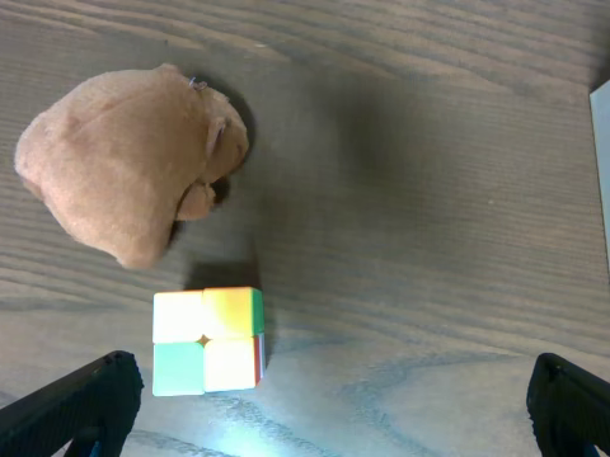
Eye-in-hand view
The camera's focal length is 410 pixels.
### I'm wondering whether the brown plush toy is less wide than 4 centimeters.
No

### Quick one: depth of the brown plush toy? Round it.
19 centimeters

